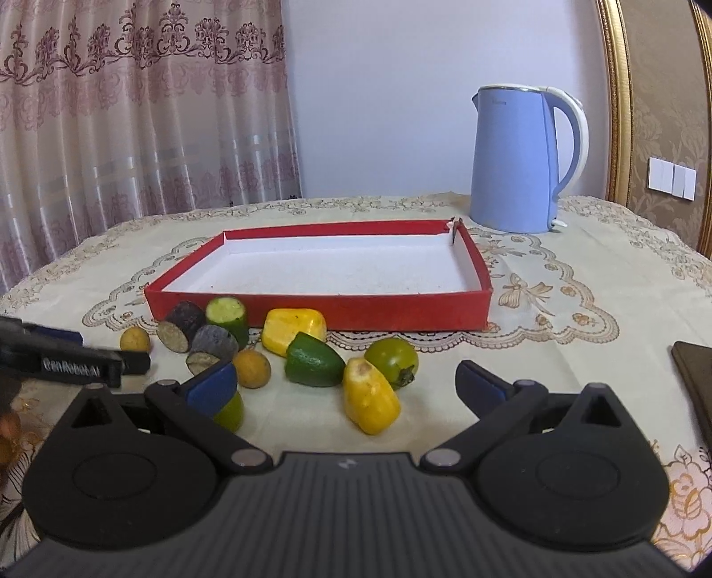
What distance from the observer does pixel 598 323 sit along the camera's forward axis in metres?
0.237

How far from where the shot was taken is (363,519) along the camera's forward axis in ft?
0.137

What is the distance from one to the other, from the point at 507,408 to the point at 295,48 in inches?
60.33

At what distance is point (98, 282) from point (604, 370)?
61.7 cm

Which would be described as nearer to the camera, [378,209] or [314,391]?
[314,391]

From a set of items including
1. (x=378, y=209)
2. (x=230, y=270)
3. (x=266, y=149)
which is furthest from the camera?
(x=266, y=149)

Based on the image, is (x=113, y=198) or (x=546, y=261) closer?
(x=546, y=261)

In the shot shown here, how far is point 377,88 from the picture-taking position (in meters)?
1.117

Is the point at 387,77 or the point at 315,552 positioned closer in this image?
the point at 315,552

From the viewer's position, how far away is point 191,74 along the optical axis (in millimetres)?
897

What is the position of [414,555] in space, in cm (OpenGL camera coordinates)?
(1.0, -3.8, -3.4)

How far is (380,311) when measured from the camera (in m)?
0.248

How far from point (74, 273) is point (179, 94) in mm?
762

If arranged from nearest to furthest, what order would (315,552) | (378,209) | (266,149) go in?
1. (315,552)
2. (378,209)
3. (266,149)

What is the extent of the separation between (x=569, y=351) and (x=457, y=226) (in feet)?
0.711

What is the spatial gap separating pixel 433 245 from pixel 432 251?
1.7cm

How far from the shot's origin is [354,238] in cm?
42.1

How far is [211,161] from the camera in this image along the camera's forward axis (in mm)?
1087

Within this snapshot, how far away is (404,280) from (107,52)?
1.127 m

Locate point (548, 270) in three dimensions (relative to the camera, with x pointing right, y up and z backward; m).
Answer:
(0.233, 0.013, -0.332)

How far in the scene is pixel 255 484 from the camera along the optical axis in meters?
0.049

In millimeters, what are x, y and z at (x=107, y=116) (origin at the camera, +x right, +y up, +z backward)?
(-745, 517, -744)

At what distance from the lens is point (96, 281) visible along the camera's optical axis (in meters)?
0.415
